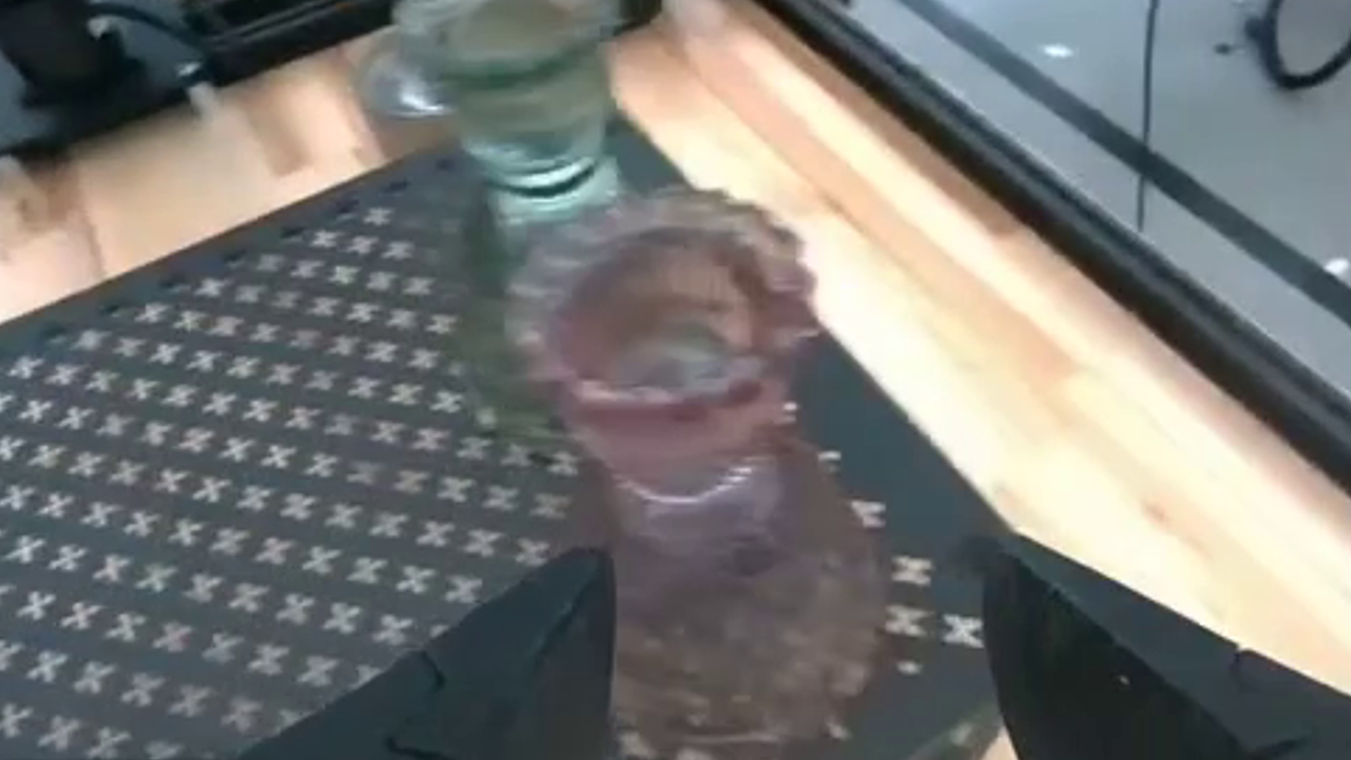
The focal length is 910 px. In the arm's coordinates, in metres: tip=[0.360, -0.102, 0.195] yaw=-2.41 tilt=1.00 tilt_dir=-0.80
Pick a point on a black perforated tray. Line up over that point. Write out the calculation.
Black perforated tray: pixel (183, 497)
Spot straight below the gripper: (805, 750)
Offset right in the image ~ -0.140 m
Offset up in the image ~ 0.060 m
Image right, in the arm's axes = (cos(yaw), sin(yaw)) = (cos(-2.41), sin(-2.41)) = (-0.744, -0.668)
Image up, in the arm's axes = (-sin(yaw), cos(yaw)) = (0.668, -0.744)
Move = offset right * image right + offset up * image up = -0.140 * (-0.744, -0.668) + 0.060 * (0.668, -0.744) = (0.144, 0.049) m
New position = tip + move = (0.360, -0.102) + (0.144, 0.049) = (0.504, -0.053) m
Length of the move = sqrt(0.144**2 + 0.049**2) = 0.152 m
Lined up before the move (within 0.02 m)? 0.152 >= 0.02, so no
